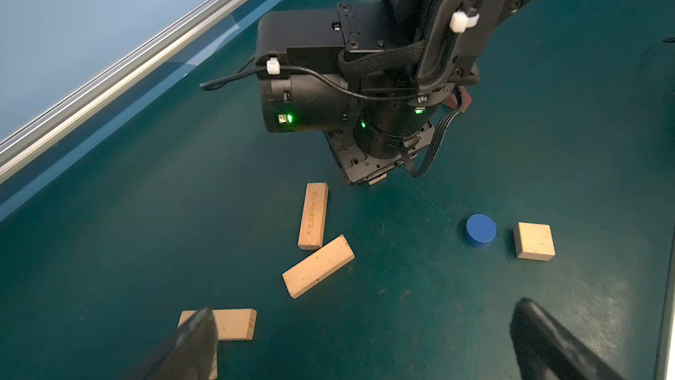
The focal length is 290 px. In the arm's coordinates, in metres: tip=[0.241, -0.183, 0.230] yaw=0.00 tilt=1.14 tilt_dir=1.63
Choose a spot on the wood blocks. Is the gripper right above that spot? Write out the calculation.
Wood blocks: at (318, 265)
Going straight down, the gripper lands at: (390, 370)
Error right in the image ≈ -0.071 m
Error up in the image ≈ 0.086 m
Image right, in the arm's axes = (cos(yaw), sin(yaw)) = (cos(0.00), sin(0.00)) = (1.000, 0.000)
Image up, in the arm's axes = (-sin(yaw), cos(yaw)) = (0.000, 1.000)
Move = error right × image right + error up × image up = -0.071 × (1.000, 0.000) + 0.086 × (0.000, 1.000) = (-0.071, 0.086) m
Target = tip + move = (0.241, -0.183) + (-0.071, 0.086) = (0.170, -0.097) m
Distance to move = √((-0.071)² + 0.086²) = 0.112 m
Lined up (within 0.02 m)? 0.112 ≥ 0.02, so no
